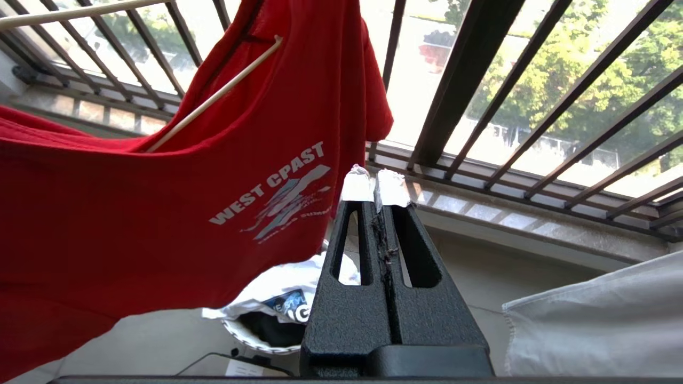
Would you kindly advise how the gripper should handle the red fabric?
Pinch a loose fold of the fabric gently and lift it slowly so that it doesn't snag or stretch.
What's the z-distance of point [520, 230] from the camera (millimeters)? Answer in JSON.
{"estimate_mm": 1036}
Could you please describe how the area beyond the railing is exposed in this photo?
The area beyond the railing is very bright and partly washed out by daylight.
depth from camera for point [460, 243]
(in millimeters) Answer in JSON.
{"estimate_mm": 1277}
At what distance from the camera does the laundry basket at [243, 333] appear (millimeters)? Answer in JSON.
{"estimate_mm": 927}
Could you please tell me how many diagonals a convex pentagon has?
A convex pentagon has five diagonals.
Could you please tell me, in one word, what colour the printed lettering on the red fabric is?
White
